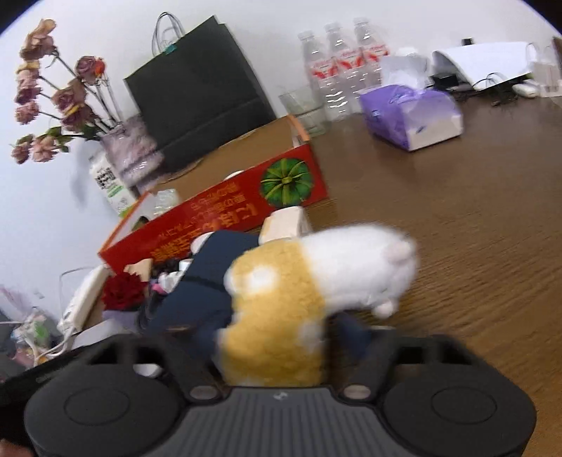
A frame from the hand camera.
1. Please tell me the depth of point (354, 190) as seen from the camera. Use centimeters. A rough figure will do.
27 cm
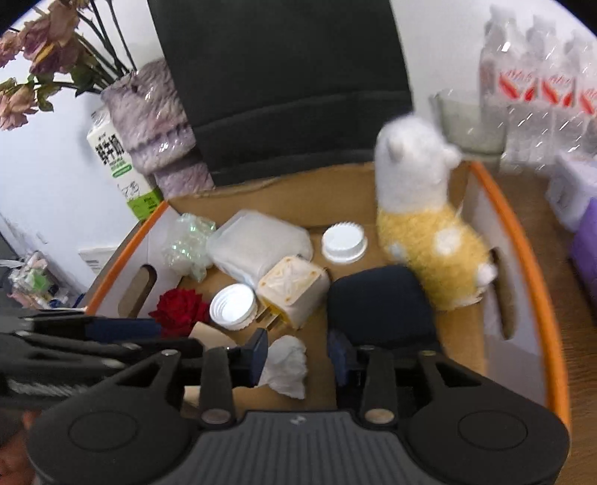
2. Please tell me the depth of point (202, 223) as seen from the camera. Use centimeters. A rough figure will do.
27 cm
